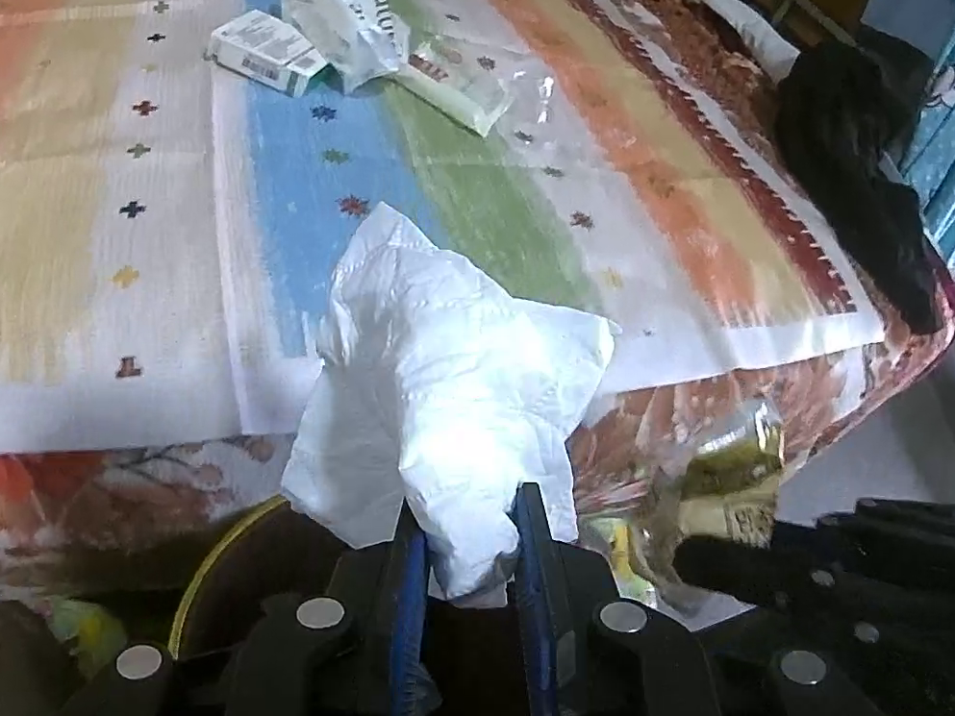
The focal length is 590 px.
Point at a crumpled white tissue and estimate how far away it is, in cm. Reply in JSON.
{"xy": [454, 400], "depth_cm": 10.7}
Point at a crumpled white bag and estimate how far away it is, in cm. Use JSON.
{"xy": [340, 11], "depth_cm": 39.0}
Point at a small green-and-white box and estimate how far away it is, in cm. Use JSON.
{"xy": [263, 52], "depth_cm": 40.6}
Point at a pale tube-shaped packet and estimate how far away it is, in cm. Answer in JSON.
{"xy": [459, 87], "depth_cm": 48.2}
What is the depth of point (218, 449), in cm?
26.6
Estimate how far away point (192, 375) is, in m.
0.268
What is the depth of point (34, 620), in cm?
38.7
